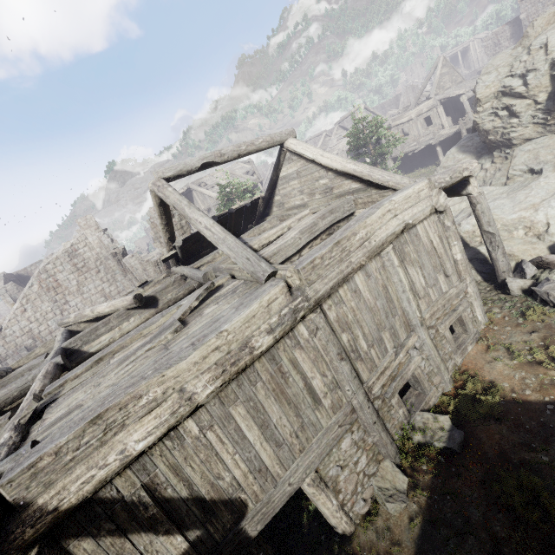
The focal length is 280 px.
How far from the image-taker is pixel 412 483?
19.4 ft

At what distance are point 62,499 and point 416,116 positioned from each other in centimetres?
3441

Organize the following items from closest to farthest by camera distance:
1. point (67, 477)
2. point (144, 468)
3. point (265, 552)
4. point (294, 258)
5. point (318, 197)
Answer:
point (67, 477) < point (144, 468) < point (265, 552) < point (294, 258) < point (318, 197)

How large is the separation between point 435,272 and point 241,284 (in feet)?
16.2

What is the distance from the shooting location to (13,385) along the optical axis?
6738 mm

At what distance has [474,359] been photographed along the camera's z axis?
25.0ft

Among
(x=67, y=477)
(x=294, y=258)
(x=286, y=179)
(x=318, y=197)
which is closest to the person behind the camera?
(x=67, y=477)

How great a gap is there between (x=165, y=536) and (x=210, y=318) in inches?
124

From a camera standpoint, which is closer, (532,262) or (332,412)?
(332,412)

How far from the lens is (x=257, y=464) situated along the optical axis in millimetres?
4656

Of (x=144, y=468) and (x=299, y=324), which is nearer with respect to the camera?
(x=144, y=468)

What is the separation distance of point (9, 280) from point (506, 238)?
43.8m

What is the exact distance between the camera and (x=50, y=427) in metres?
4.06

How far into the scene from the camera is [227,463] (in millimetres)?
4418

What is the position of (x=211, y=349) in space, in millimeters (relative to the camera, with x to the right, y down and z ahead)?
(-1013, 1093, 4238)

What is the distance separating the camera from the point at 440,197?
22.3ft

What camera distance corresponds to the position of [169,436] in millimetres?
3994

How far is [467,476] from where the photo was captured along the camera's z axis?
5539 millimetres

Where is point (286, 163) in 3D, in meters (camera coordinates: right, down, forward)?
(0.34, -4.28, 10.41)

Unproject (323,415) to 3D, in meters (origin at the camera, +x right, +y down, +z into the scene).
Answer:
(0.87, 2.66, 5.33)

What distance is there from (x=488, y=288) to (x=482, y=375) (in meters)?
3.81

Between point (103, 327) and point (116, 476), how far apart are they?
656cm

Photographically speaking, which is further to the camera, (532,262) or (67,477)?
(532,262)
